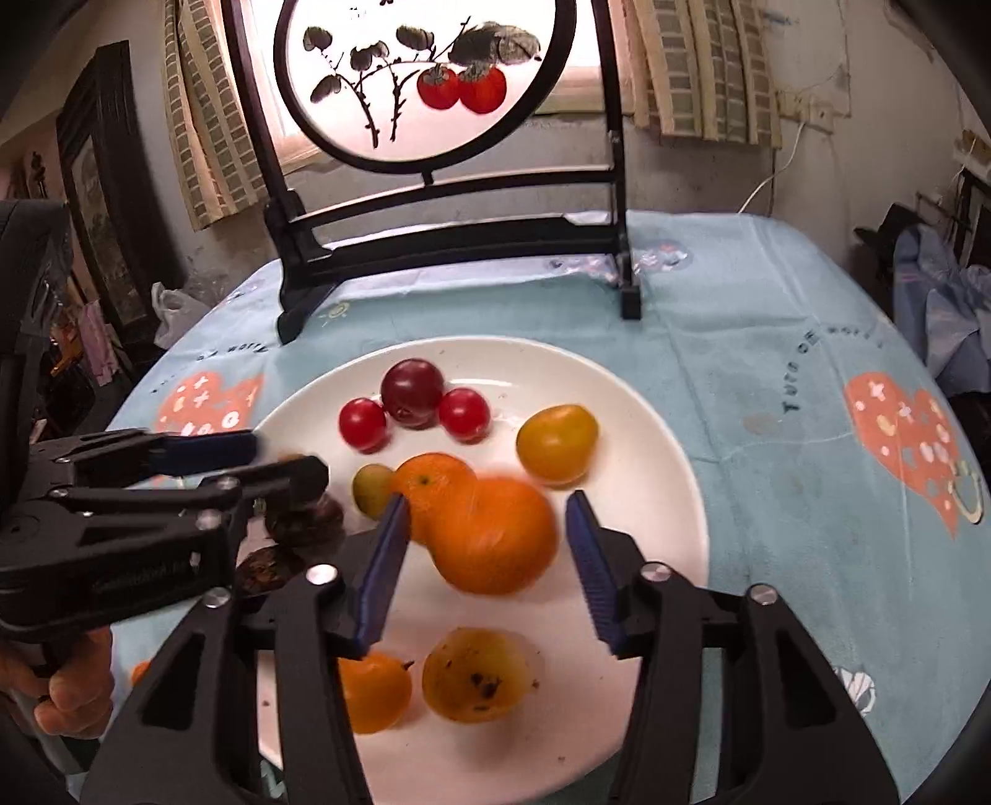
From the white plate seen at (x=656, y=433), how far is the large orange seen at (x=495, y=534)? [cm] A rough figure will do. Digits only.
11
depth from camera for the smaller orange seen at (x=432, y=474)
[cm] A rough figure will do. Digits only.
16
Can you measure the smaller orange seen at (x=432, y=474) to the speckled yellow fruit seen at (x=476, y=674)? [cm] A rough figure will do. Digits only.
9
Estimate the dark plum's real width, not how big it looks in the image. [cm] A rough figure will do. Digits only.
4
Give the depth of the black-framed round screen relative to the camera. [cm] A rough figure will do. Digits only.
26
